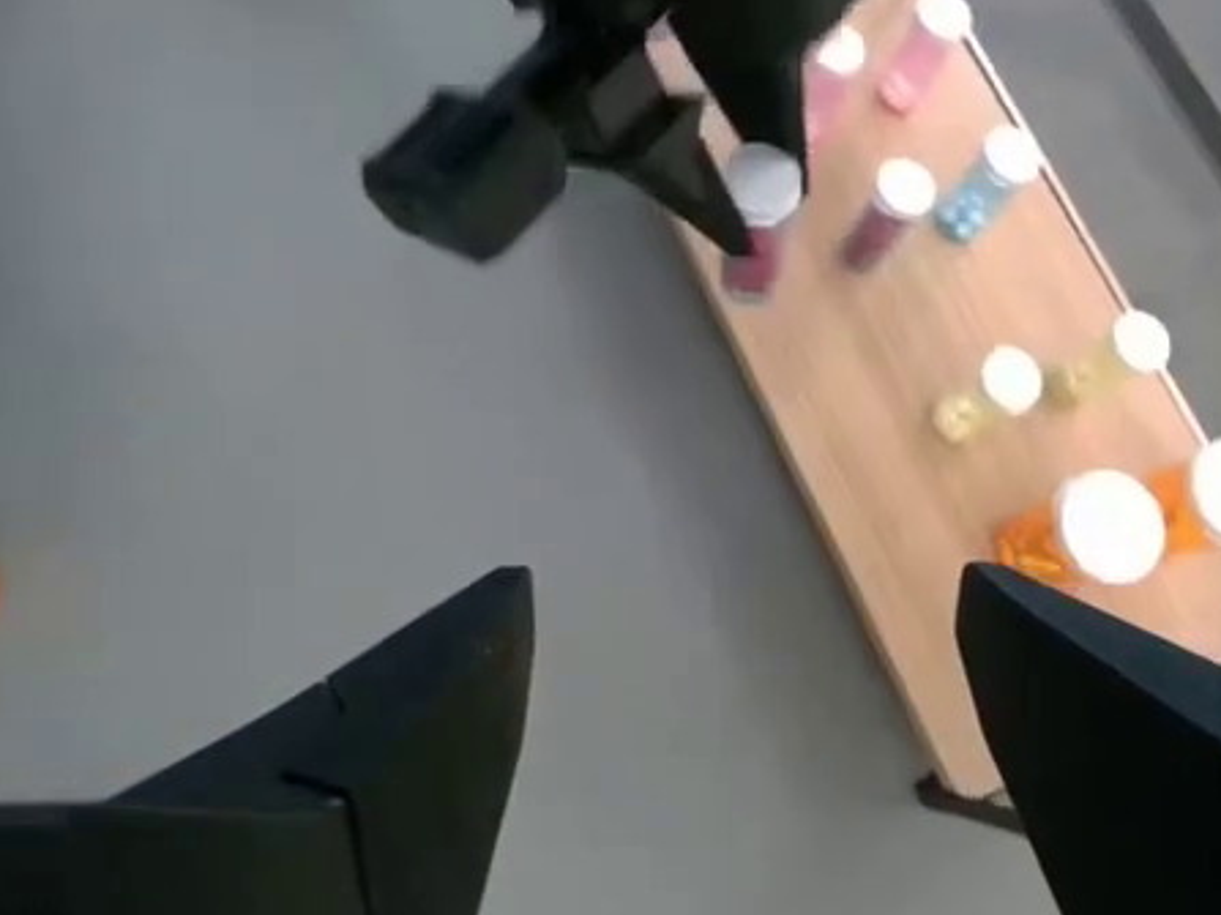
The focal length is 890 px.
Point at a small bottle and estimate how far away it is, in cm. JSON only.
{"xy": [1012, 162], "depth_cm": 39.3}
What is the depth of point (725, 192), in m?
0.269
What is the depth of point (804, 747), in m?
0.419
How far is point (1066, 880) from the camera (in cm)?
8.4
